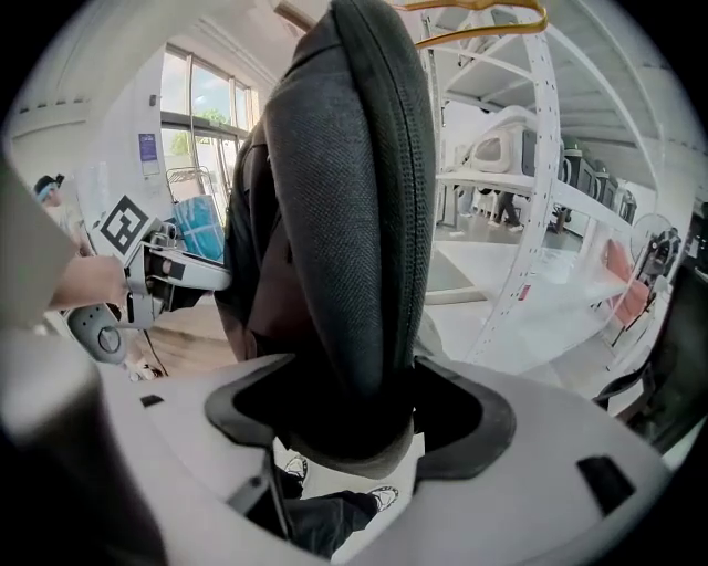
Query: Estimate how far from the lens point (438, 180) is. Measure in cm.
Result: About 65.1 centimetres.
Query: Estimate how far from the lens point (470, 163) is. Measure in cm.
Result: About 46.4 centimetres.
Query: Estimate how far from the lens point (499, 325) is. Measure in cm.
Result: About 37.5 centimetres.
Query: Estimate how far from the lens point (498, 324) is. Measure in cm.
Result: About 37.4 centimetres.
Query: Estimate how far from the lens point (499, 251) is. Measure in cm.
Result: About 75.6 centimetres.
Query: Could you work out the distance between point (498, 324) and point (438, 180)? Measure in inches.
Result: About 25.2 inches.
